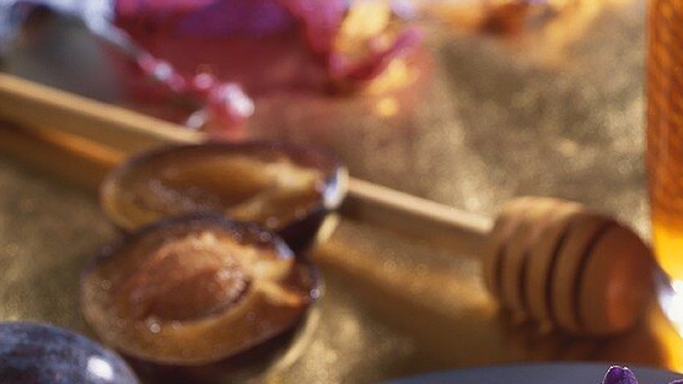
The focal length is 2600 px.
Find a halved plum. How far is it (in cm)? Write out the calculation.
Position in the image: (230, 187)
Opposite edges: (103, 183), (343, 192)
Size in pixels = √((343 - 103)² + (192 - 183)²) = 240 px
Actual size ≈ 6.1 cm
Depth = focal length × actual size / size in pixels = 2600 × 6.1 / 240 = 66.1 cm
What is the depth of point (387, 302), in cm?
65.6
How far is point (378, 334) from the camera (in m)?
0.644
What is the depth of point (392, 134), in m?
0.732
